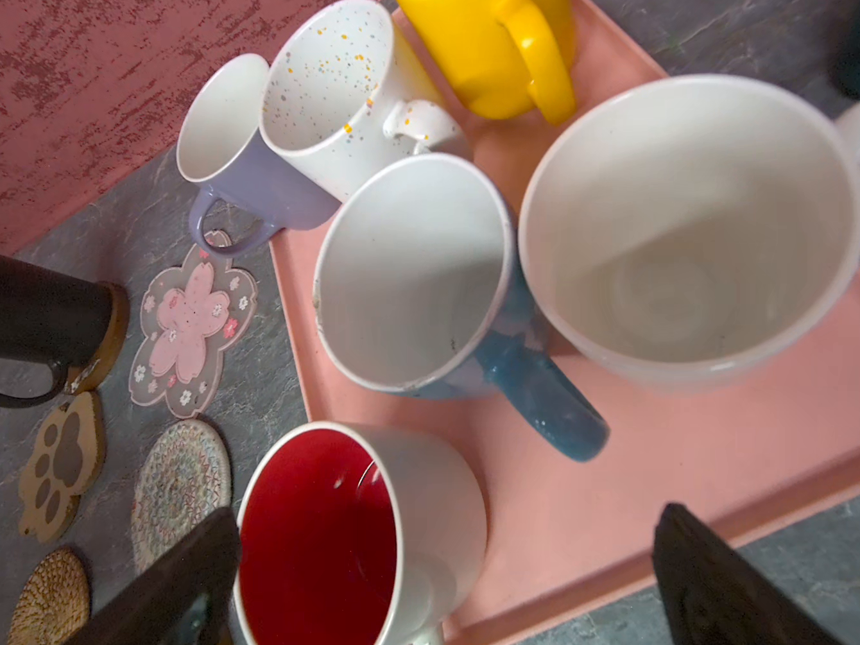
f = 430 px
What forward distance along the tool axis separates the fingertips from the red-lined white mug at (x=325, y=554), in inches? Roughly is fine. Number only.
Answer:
3
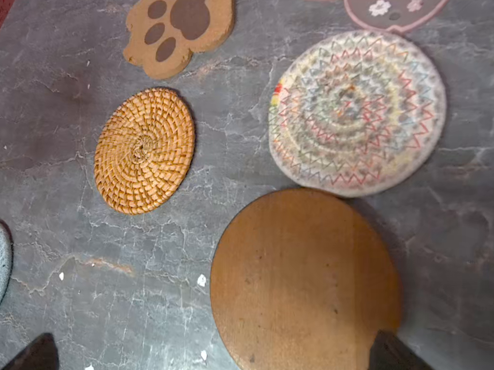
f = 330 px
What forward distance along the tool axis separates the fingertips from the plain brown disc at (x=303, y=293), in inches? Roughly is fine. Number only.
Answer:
3
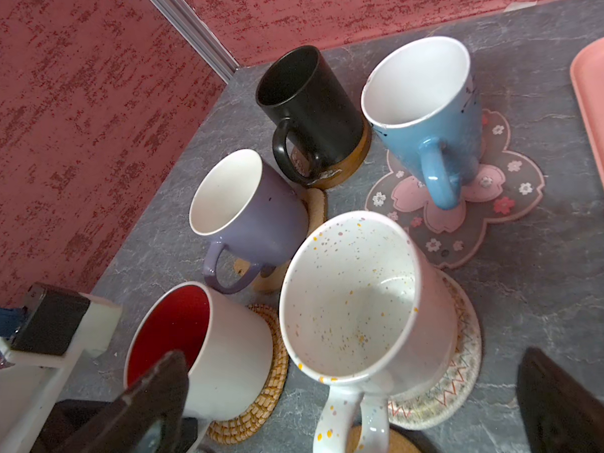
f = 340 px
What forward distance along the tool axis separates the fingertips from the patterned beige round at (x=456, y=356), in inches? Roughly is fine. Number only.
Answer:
4
